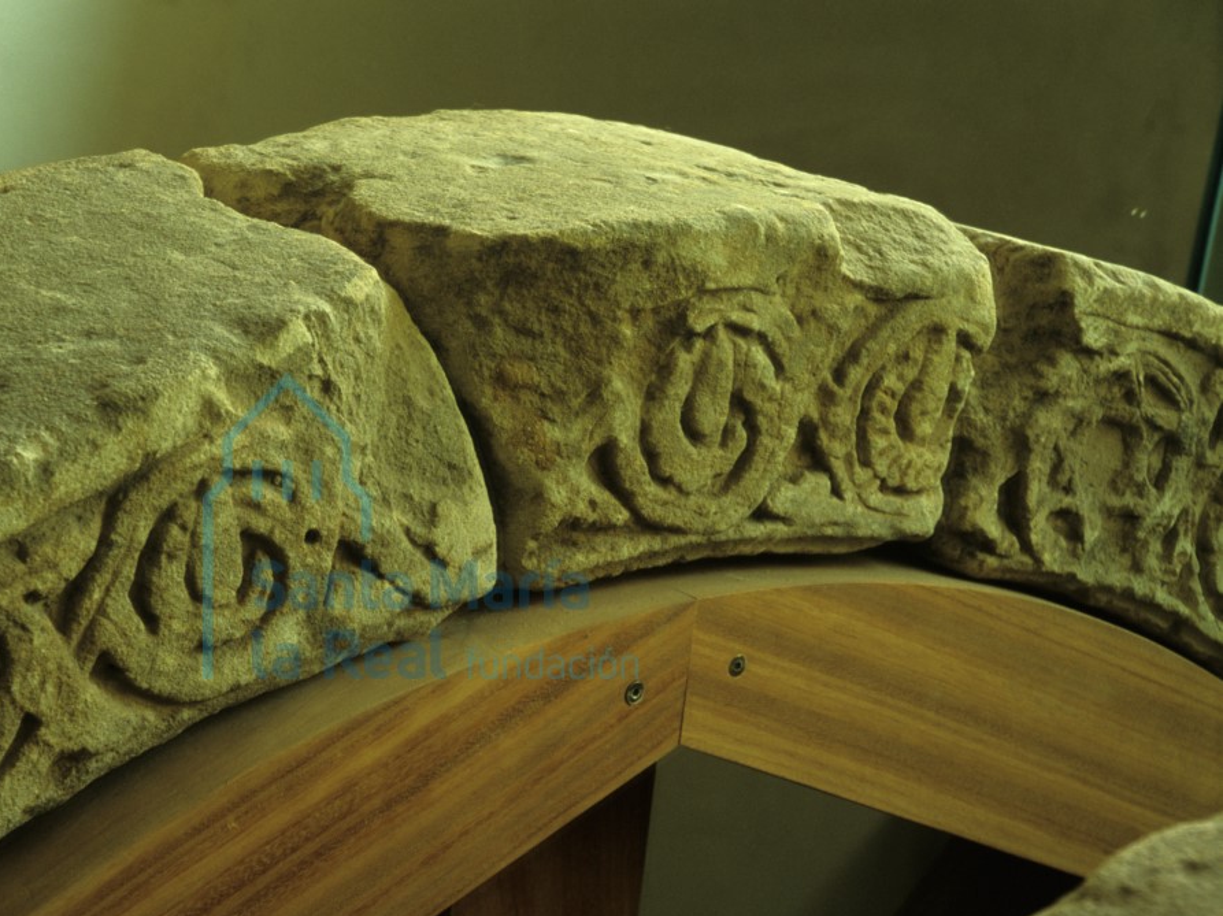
What's the range from the camera to the stone fragment at column 651, row 329?
A: 20.1 inches
B: 44.2 inches
C: 9.2 inches
Answer: B
From end to end, how long is the stone fragment at column 651, row 329?
A: 144.3 inches
B: 14.6 inches
C: 67.2 inches
D: 31.3 inches
Answer: B
